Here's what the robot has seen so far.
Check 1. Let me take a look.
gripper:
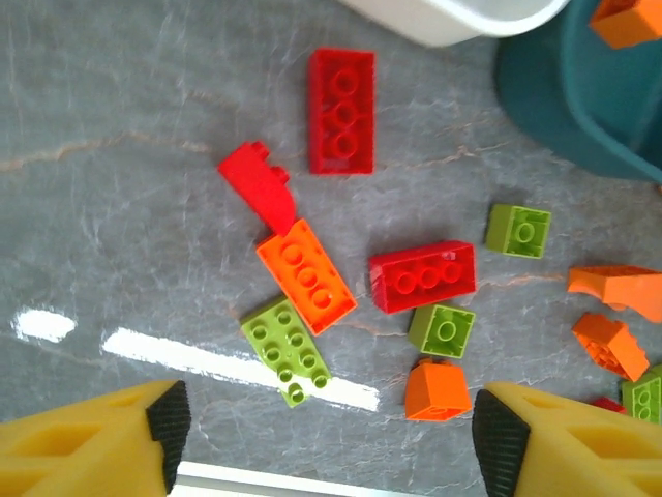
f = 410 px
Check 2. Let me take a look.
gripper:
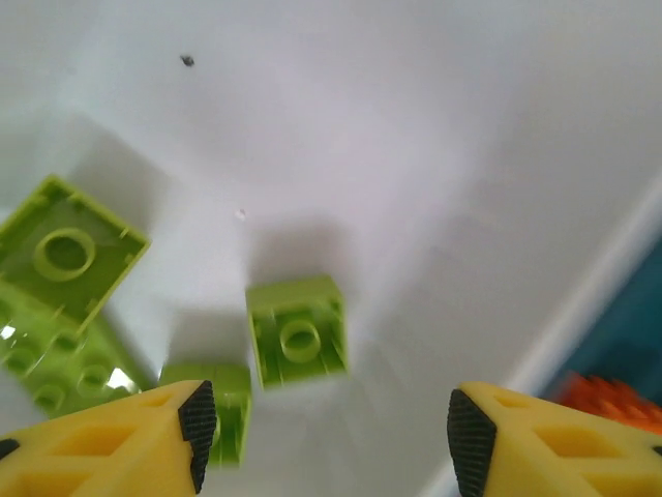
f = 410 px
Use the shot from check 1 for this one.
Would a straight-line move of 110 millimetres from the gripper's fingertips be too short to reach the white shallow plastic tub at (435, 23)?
Yes

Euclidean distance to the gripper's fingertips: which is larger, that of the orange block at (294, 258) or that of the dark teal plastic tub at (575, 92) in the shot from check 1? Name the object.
dark teal plastic tub

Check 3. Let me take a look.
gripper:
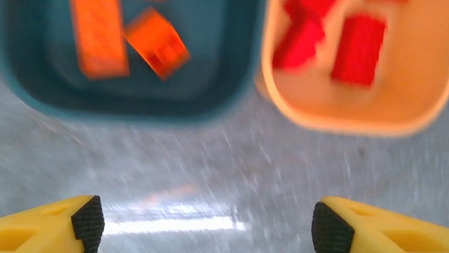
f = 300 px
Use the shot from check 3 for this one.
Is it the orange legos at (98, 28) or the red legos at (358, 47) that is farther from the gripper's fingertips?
red legos

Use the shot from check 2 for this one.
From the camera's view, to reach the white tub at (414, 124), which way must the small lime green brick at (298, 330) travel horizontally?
right

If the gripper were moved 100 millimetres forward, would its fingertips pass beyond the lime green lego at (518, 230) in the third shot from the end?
No

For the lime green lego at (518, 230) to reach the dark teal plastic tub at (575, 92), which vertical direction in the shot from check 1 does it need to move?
up

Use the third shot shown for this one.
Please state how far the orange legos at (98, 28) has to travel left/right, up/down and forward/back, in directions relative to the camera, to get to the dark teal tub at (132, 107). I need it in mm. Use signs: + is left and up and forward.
-28, -60, -8

